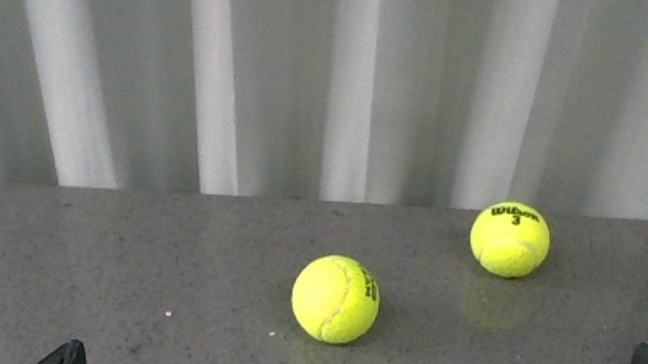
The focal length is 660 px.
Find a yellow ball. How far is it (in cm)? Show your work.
Position in the image: (509, 234)
Edges: (471, 239), (548, 239)
Apparent size = 548 − 471 = 77 px
True size ≈ 6.6 cm
Depth = focal length × true size / apparent size = 660 × 6.6 / 77 = 56.6 cm
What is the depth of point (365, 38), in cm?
61.4
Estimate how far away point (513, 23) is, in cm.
60.9
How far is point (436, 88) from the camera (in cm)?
66.3
